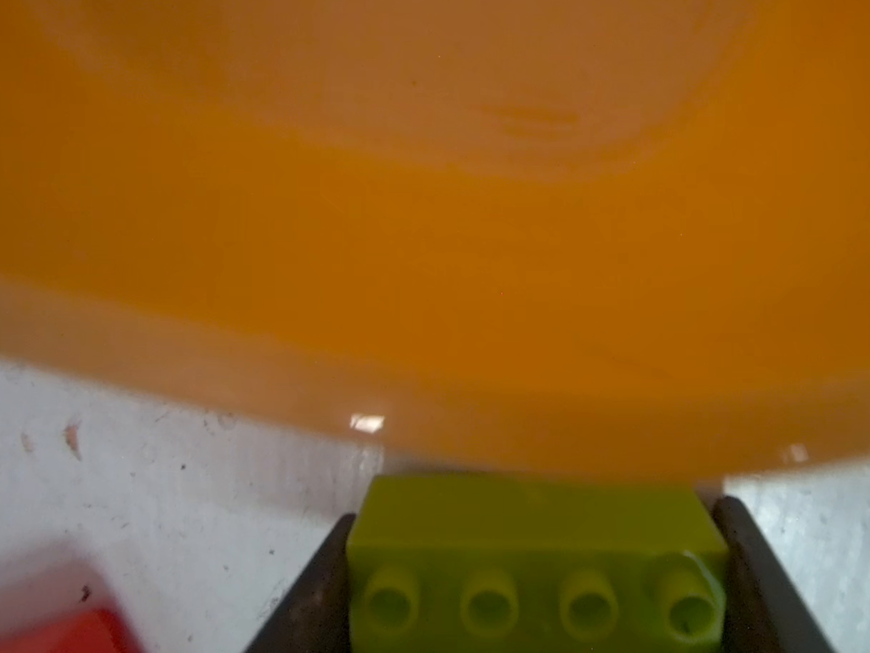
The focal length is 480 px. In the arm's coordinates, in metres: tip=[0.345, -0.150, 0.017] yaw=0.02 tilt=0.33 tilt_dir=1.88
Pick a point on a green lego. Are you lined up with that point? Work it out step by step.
Green lego: at (468, 544)
Where the gripper would land: (480, 551)
Offset right in the image ≈ -0.001 m
Offset up in the image ≈ 0.014 m
Image right, in the arm's axes = (cos(yaw), sin(yaw)) = (cos(0.02), sin(0.02)) = (1.000, 0.020)
Image up, in the arm's axes = (-sin(yaw), cos(yaw)) = (-0.020, 1.000)
Move = offset right · image right + offset up · image up = -0.001 · (1.000, 0.020) + 0.014 · (-0.020, 1.000) = (-0.001, 0.014) m
Goal = tip + move = (0.345, -0.150) + (-0.001, 0.014) = (0.344, -0.136) m
Distance to move = √((-0.001)² + 0.014²) = 0.014 m
Lined up (within 0.02 m)? 0.014 < 0.02, so yes
